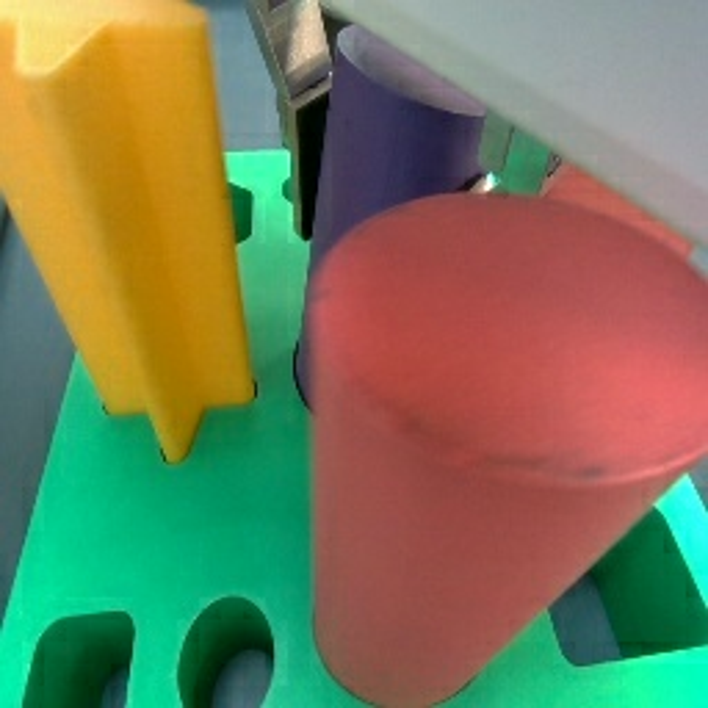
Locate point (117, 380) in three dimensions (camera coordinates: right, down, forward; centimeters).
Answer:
(-7.6, 0.6, 14.4)

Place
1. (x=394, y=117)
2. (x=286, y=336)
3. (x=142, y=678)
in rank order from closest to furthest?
(x=394, y=117), (x=142, y=678), (x=286, y=336)

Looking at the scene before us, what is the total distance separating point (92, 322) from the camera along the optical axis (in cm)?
12.7

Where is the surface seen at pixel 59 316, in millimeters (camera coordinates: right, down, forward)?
(-162, -17, 242)

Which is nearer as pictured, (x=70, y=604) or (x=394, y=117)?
(x=394, y=117)

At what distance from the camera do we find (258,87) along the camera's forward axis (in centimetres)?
38.5

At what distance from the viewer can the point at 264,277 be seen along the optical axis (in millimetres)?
193

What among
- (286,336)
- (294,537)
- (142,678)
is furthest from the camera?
(286,336)

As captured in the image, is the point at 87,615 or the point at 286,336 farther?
the point at 286,336

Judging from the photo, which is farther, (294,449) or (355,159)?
(294,449)

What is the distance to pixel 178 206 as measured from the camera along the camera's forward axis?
11.2cm

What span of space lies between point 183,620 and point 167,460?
4.1cm

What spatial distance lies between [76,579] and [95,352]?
0.169 ft

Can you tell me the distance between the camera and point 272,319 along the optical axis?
18.2 cm

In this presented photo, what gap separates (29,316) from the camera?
0.790 ft

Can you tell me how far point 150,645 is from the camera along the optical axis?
0.121 metres

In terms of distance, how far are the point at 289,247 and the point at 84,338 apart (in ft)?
0.315

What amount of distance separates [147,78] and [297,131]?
0.145 ft

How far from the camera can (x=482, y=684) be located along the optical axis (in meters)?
0.121

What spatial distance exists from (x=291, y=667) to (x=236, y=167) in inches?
7.21

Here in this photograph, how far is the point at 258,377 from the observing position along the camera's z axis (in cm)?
16.7

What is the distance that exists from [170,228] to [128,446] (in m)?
0.067

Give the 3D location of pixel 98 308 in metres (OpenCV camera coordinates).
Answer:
(-0.071, -0.011, 0.124)
